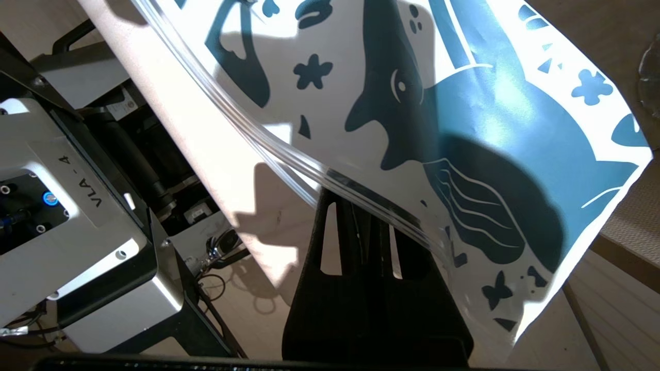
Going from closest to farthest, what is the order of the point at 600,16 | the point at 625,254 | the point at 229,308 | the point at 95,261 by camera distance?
the point at 625,254 < the point at 600,16 < the point at 95,261 < the point at 229,308

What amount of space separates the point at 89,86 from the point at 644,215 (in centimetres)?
86.2

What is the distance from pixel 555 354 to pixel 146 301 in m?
1.37

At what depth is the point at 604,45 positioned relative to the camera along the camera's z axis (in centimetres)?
18.3

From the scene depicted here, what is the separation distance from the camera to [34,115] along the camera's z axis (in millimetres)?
334

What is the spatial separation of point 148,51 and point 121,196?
0.843ft

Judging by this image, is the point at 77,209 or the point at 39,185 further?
the point at 39,185

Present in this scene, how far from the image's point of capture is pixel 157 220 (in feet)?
1.41

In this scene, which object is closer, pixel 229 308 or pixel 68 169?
pixel 68 169

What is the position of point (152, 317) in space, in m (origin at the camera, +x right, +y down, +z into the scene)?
(-0.212, 0.157, 0.392)

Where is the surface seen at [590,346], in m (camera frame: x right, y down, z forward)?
(0.906, 0.569, 1.162)

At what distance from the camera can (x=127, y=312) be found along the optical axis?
0.39 m

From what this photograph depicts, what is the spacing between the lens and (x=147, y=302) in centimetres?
38.6

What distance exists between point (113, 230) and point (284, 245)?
245 millimetres

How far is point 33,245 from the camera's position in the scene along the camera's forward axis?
0.881 feet

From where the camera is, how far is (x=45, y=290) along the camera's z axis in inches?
10.15

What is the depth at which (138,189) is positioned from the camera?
43.9 cm

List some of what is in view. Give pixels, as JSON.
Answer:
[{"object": "clear zip strip", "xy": [319, 172]}]
